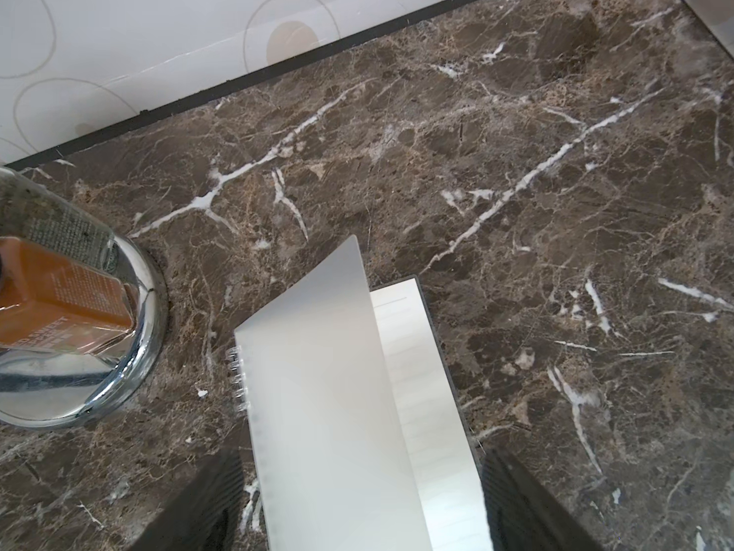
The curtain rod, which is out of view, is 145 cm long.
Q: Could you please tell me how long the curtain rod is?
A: 145 cm
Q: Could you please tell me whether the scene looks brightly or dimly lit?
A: Fairly bright, soft light
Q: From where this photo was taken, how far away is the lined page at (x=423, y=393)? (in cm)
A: 24.5 cm
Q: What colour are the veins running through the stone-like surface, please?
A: White
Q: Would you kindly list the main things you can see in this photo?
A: A spiral notebook, a clear glass container with an orange item inside, a marbled countertop, a patterned wall and dark gripper fingers are in view.
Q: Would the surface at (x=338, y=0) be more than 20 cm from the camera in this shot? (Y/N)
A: Y
